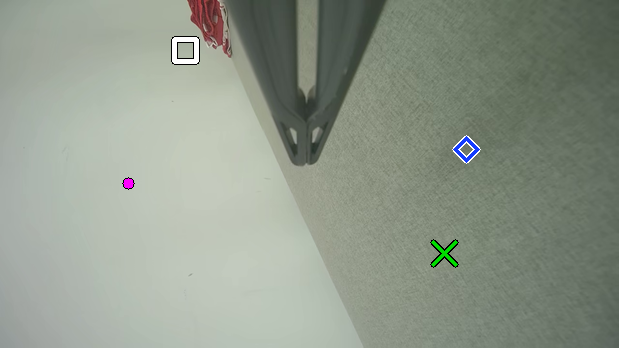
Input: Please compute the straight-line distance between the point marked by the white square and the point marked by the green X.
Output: 1.084 m
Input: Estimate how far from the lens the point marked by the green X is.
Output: 0.183 m
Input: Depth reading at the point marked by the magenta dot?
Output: 0.618 m
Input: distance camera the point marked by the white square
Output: 0.921 m
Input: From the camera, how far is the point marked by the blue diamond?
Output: 0.149 m
